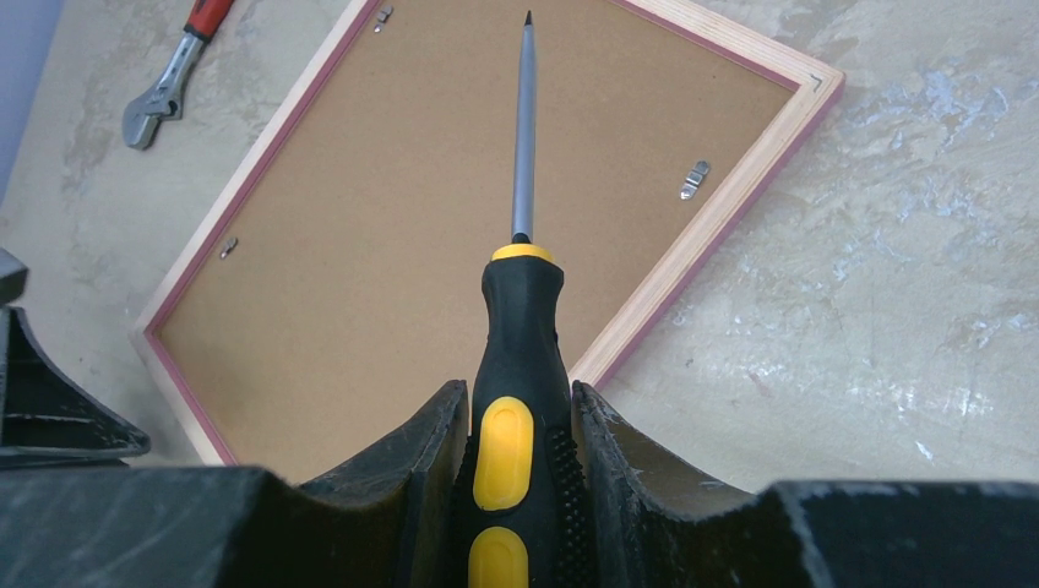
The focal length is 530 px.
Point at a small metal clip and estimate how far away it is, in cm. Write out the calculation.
Pixel: (701, 168)
Endpoints: (682, 199), (705, 162)
Size in the image = sqrt((705 - 682)**2 + (199 - 162)**2) = 44 px
Real size ~ 2.5 cm
Distance from the camera = focal length * real size / size in the image = 530 * 2.5 / 44 = 30.1 cm
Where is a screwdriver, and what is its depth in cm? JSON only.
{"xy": [521, 533], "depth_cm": 9.5}
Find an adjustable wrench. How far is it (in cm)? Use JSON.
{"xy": [157, 107], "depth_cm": 49.2}
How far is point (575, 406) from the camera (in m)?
0.13
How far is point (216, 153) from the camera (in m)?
0.47
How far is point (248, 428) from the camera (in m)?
0.39
